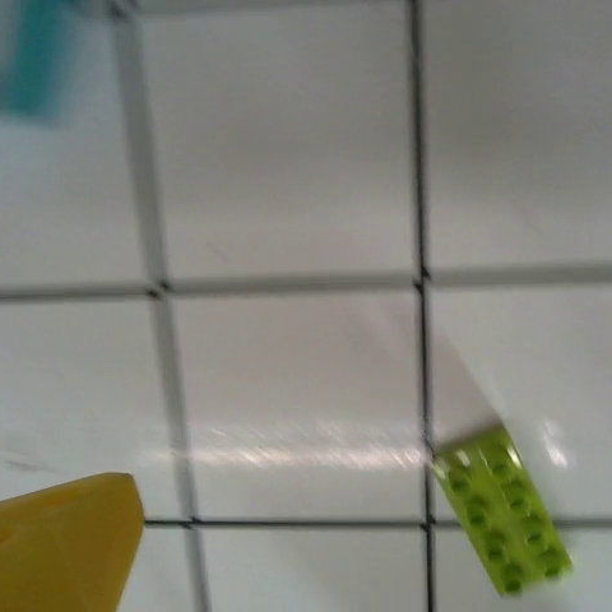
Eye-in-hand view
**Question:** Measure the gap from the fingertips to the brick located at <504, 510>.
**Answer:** roughly 11.6 cm

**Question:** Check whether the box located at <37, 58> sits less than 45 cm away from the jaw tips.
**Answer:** yes

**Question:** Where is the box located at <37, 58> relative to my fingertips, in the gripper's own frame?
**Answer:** 11.6 cm left, 7.4 cm up, 12.4 cm forward

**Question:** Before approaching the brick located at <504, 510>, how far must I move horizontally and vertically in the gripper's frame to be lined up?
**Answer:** 4.9 cm right, 8.0 cm down

